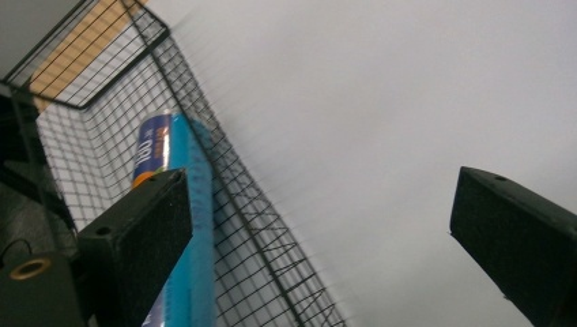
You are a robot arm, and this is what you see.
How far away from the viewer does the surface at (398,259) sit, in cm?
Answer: 21.3 cm or so.
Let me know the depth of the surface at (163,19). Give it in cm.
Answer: About 32.6 cm from the camera.
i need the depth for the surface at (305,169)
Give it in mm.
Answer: The surface at (305,169) sits about 246 mm away.
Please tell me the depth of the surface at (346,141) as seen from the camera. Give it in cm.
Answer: 23.9 cm.
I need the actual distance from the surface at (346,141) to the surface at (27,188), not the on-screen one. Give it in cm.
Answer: The distance is about 126.4 cm.
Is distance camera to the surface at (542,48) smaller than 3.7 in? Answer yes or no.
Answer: no
